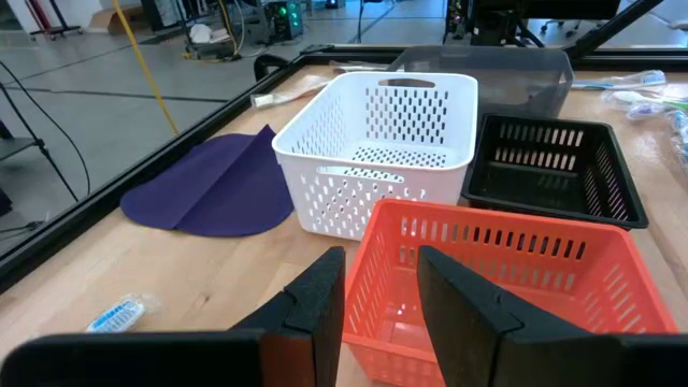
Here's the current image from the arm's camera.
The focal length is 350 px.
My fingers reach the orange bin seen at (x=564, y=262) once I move 13.0 cm to the right, 6.1 cm down and 9.9 cm forward.
